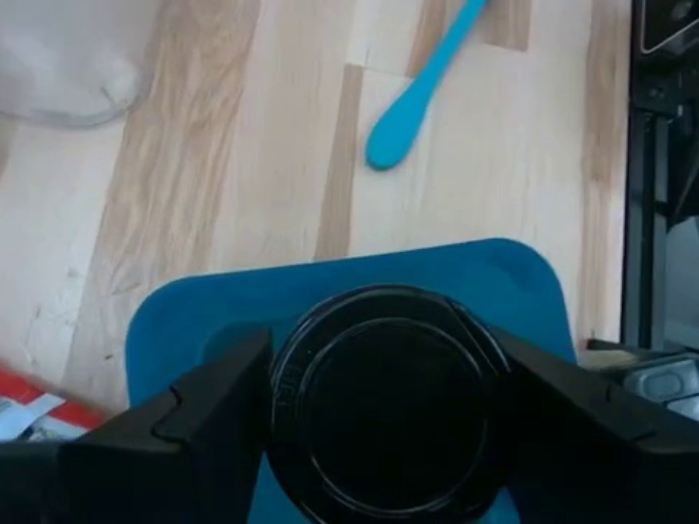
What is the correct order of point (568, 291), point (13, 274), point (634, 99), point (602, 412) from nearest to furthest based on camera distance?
point (602, 412)
point (13, 274)
point (568, 291)
point (634, 99)

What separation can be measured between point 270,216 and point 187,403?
0.15m

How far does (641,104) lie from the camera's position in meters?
0.24

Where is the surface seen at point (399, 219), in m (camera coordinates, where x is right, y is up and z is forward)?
(0.023, 0.019, 0.216)

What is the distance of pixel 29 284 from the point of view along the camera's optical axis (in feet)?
0.62

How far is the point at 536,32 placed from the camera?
243 millimetres

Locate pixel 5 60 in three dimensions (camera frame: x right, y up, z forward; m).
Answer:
(-0.151, 0.089, 0.202)

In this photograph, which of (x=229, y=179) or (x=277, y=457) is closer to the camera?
(x=277, y=457)

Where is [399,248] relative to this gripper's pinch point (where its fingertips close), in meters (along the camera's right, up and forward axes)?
(0.016, 0.026, 0.104)

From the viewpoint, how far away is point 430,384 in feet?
0.28

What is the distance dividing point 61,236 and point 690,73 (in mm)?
289

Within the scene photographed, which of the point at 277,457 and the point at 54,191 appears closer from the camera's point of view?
the point at 277,457

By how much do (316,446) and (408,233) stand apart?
145 millimetres

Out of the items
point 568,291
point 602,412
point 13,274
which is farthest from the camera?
point 568,291

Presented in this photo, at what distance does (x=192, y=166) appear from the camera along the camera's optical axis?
20.6 cm

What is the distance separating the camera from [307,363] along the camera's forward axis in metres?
0.08

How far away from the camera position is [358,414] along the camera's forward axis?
0.08 m

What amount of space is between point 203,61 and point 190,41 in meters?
0.01

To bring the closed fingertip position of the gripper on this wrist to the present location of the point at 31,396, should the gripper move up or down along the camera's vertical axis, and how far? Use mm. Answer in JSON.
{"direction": "down", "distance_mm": 30}

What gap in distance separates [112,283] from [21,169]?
63mm

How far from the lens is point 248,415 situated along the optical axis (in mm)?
81

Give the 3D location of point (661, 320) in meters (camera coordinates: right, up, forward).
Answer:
(0.147, -0.028, 0.225)

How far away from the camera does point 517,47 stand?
240 mm

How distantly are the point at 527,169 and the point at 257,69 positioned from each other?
13.7 centimetres

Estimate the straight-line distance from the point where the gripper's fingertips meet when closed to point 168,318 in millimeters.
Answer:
67

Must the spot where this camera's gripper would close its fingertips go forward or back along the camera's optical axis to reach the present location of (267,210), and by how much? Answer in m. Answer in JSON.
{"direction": "forward", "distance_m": 0.098}
